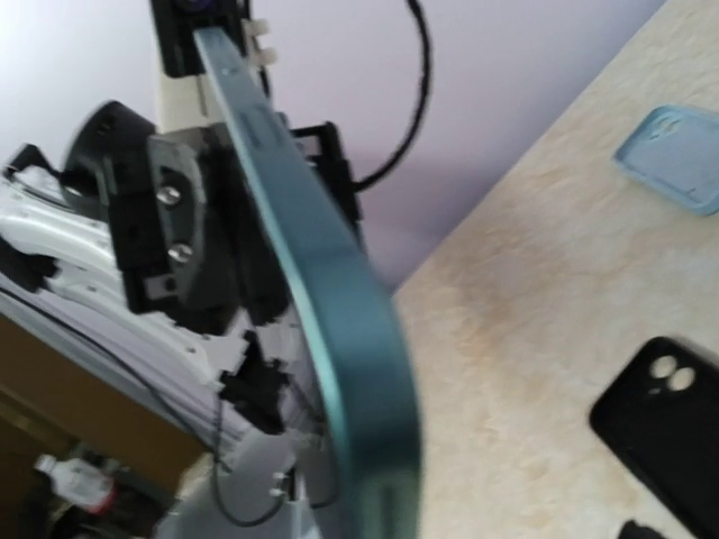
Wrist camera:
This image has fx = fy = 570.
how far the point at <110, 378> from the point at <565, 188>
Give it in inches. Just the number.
25.9
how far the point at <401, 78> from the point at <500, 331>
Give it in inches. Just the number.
13.1
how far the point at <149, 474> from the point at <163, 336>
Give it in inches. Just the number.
52.2
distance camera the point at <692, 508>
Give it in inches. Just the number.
10.1
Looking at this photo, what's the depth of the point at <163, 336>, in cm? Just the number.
50.9
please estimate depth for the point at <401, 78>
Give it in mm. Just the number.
658
